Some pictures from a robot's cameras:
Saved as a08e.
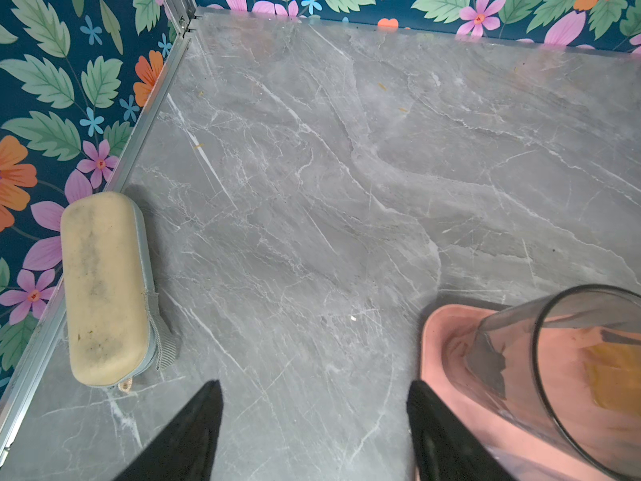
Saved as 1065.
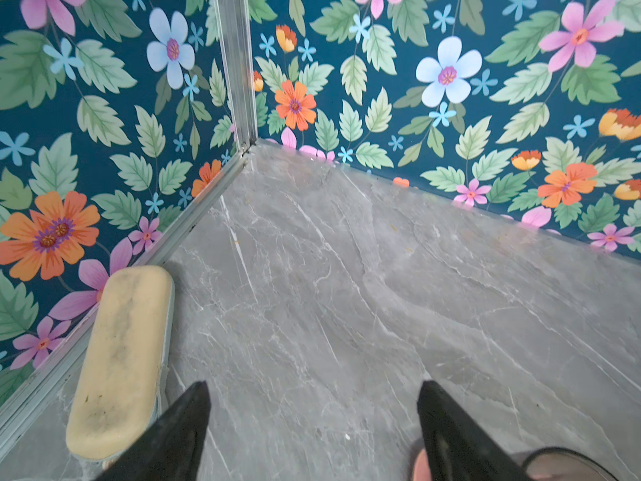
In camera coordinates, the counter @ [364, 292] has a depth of 0.385 m.
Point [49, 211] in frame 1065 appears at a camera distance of 0.296 m.
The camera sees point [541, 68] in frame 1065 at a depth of 0.376 m.
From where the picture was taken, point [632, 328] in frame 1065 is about 0.393 m away.
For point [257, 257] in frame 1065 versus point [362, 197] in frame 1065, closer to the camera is point [257, 257] in frame 1065.
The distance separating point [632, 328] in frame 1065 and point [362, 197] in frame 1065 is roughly 0.434 m.
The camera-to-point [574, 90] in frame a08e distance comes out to 0.368 m.
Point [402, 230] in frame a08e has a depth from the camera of 0.308 m.
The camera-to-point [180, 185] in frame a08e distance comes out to 0.332 m.
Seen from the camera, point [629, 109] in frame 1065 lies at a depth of 0.374 m.
